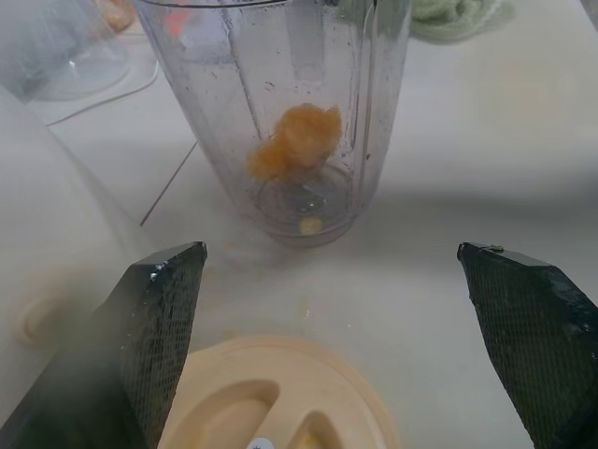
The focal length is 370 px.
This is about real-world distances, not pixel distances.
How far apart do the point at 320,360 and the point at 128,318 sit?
0.446 ft

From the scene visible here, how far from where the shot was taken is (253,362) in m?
0.180

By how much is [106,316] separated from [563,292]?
0.267 ft

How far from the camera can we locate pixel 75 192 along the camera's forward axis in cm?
15.5

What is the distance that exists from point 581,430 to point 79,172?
18.8 cm

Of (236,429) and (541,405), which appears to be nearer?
(541,405)

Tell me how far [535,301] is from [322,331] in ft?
0.480

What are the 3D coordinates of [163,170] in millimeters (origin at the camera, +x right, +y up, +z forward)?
(-115, 47, 319)

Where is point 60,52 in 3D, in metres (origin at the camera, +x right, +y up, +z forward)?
(-0.284, 0.207, 0.437)

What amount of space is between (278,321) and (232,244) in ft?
0.230

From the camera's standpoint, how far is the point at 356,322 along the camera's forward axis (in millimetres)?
206

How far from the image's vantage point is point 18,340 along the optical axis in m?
0.139

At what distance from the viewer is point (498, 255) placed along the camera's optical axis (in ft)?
0.275

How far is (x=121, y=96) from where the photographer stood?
416 millimetres

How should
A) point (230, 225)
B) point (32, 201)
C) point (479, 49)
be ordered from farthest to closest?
point (479, 49) > point (230, 225) > point (32, 201)

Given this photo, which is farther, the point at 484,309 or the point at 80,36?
the point at 80,36

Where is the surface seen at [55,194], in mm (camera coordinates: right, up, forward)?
(-96, 12, 145)

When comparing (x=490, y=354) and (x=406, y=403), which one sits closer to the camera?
(x=490, y=354)

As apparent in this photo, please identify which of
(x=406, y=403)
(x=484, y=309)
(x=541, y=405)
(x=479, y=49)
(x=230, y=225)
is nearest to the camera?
(x=541, y=405)

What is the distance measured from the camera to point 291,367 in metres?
0.176

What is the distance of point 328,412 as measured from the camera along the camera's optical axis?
0.520 ft

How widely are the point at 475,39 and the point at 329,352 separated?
15.87 inches

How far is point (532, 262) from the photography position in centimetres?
7.7
